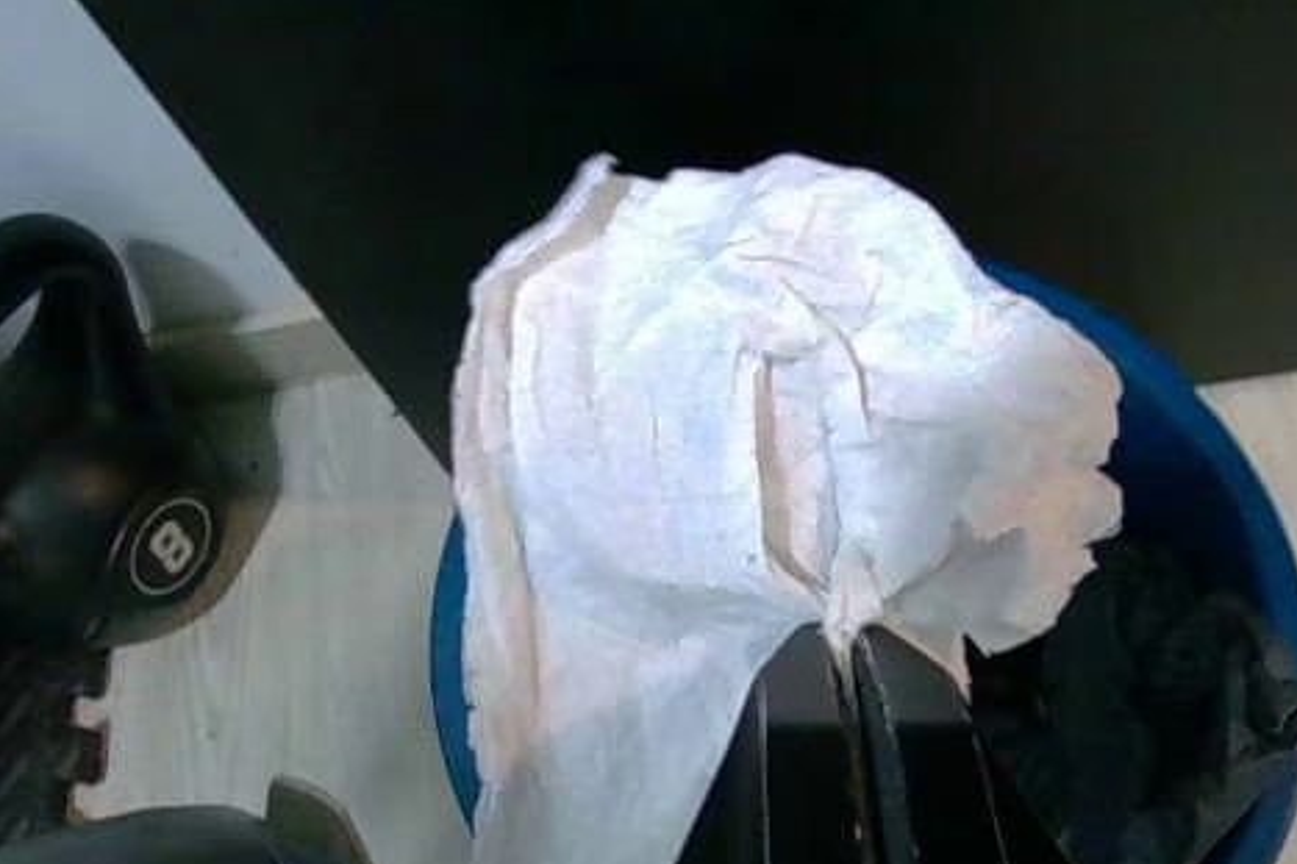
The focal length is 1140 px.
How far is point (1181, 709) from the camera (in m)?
0.35
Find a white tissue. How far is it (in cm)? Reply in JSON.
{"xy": [754, 404], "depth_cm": 12.3}
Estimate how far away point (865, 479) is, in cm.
12.0
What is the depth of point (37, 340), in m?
0.56
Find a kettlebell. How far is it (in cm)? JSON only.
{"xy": [43, 498], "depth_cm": 59.6}
